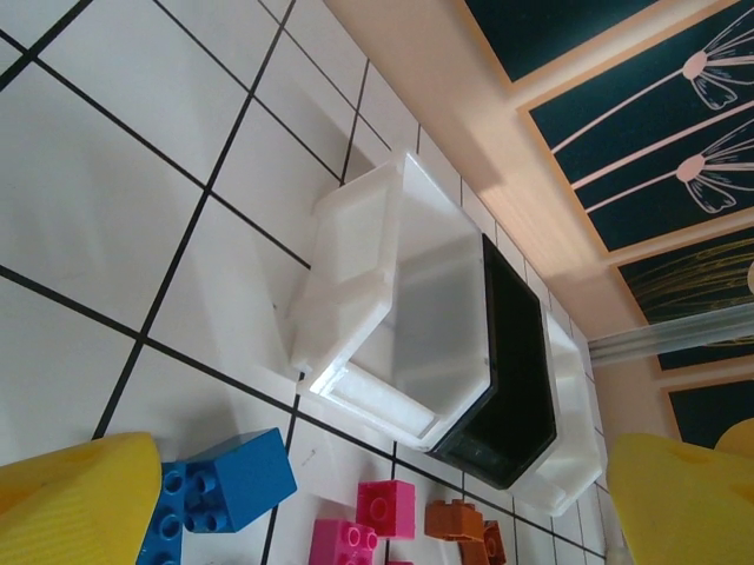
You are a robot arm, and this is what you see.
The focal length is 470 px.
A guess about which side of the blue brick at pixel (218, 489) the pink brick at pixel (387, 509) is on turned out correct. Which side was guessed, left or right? right
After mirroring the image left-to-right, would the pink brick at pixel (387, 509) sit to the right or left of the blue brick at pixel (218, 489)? left
